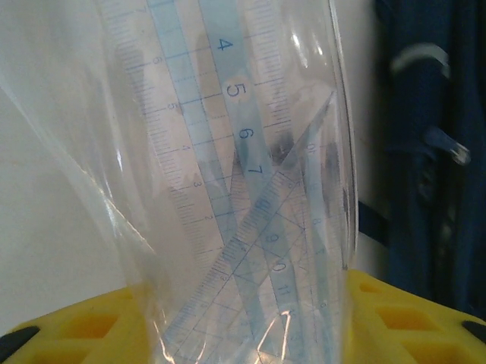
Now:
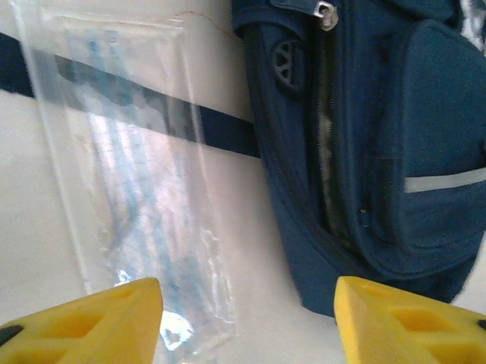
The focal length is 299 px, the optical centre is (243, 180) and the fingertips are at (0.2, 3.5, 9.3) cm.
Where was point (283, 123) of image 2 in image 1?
[417, 227]
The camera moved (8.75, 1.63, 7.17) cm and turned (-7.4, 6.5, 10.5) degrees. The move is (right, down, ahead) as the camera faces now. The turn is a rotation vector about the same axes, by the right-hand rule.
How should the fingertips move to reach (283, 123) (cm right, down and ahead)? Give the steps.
Match in image 1: (417, 227)
Lens distortion: small
With the camera's turn undone = (417, 227) rotated by (7.4, -6.5, -10.5) degrees = (375, 159)
Parallax in x = 375 - 283 = 92 px
Pixels from centre = 375 - 243 = 132 px
Depth = (focal length * move right - pixels from centre * move ahead) / parallax = (299 * 8.75 - 132 * 7.17) / 92 = (2616.25 - 946.44) / 92 = 1669.81 / 92 = 18.2 cm
Right of the camera = (x - centre x) * depth / focal length = (283 - 243) * 18.2 / 299 = 2.4 cm
Down from the camera = (y - centre y) * depth / focal length = (123 - 180) * 18.2 / 299 = -3.5 cm
Offset = (right, down, depth) - fingertips = (2.4, -3.5, 18.2) - (0.2, 3.5, 9.3) = (2.2, -7.0, 8.9) cm
Between the fingers? no
